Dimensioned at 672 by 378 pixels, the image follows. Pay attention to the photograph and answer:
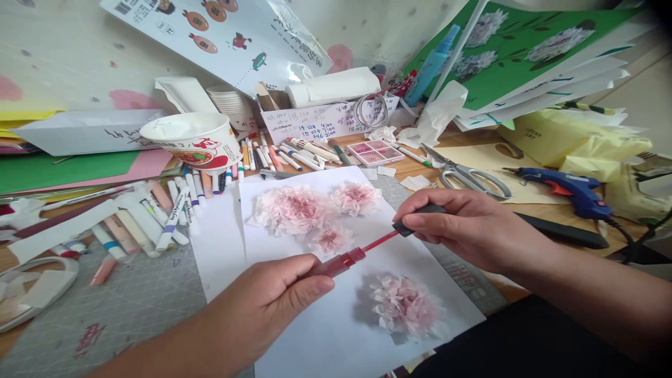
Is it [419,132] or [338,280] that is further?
[419,132]

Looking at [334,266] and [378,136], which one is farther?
[378,136]

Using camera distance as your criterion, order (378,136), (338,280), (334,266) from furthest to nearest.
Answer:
(378,136), (338,280), (334,266)

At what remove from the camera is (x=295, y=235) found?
8.57 inches

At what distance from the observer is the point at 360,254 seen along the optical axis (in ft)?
0.449

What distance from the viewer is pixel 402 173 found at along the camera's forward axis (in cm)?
31.9

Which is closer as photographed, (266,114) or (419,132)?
(266,114)

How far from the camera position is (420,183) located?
29.9 cm

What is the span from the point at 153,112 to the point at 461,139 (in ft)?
2.313

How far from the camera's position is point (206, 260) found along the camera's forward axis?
0.197 metres

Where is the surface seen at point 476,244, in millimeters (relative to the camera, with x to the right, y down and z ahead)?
(93, 50, 108)

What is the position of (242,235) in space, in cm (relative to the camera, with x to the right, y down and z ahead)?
(-12.3, 8.5, 21.6)

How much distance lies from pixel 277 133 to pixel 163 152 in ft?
0.701

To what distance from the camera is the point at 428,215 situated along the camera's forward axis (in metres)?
0.124

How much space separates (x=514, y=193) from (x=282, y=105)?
492 millimetres

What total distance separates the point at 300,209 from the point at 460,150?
1.301ft

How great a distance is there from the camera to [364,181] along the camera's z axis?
0.958ft

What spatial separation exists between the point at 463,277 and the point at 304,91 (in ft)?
1.444

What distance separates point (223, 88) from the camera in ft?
1.187

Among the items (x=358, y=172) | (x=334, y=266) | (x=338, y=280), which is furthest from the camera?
(x=358, y=172)

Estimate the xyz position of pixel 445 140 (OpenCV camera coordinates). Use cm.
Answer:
(28.1, -15.9, 41.9)

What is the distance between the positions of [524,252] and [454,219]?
0.153ft

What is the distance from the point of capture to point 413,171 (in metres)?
0.325
